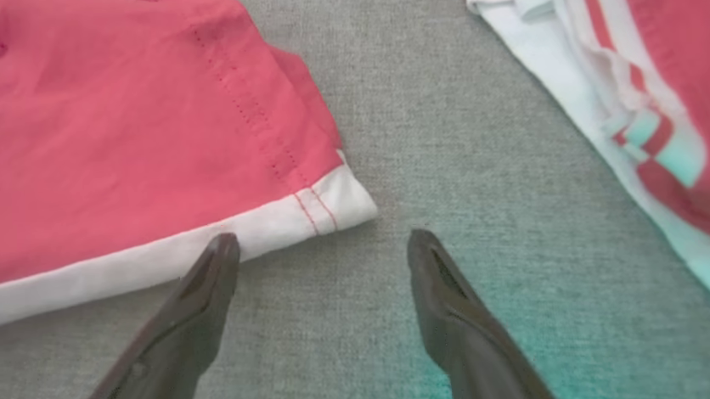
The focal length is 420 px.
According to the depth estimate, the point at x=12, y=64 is 15.0cm from the camera.
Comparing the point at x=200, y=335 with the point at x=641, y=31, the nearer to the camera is the point at x=200, y=335.
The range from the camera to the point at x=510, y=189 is 11.9cm.
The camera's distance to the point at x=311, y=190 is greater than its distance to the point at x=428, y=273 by 2.1cm.
